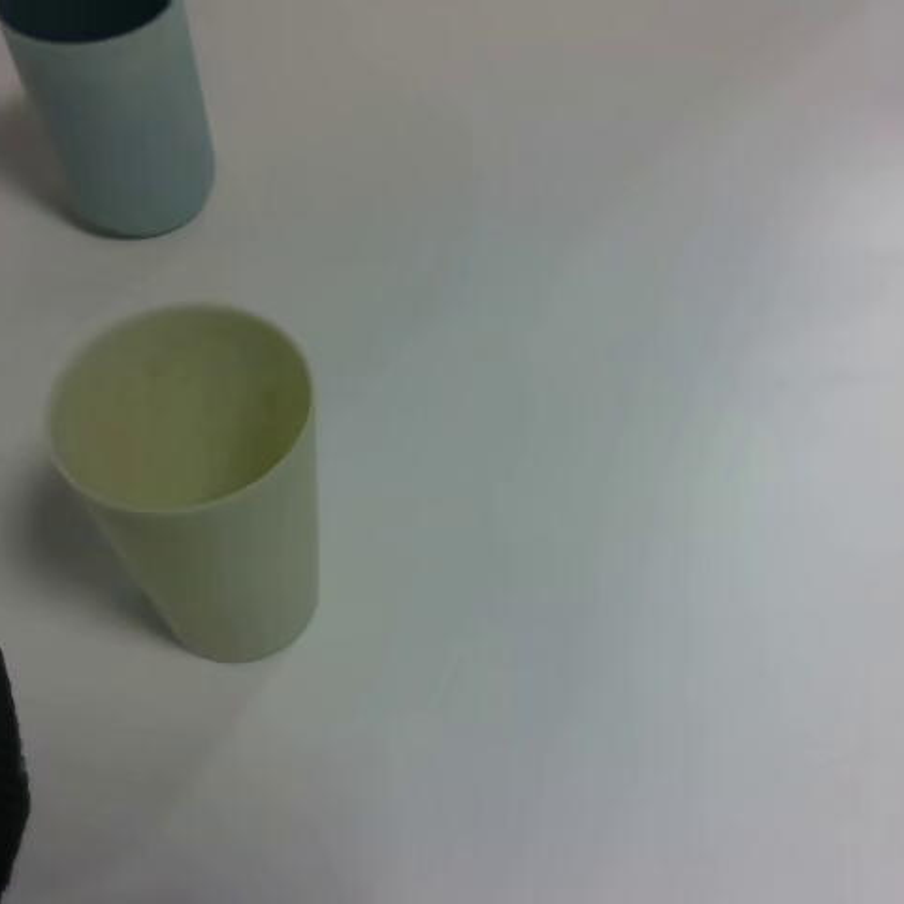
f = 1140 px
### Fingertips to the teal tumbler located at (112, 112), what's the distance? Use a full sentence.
The gap between the jaw tips and the teal tumbler located at (112, 112) is about 39.3 centimetres.

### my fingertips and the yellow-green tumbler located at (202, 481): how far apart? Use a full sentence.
Right now, the yellow-green tumbler located at (202, 481) is 28.5 centimetres from the gripper tips.

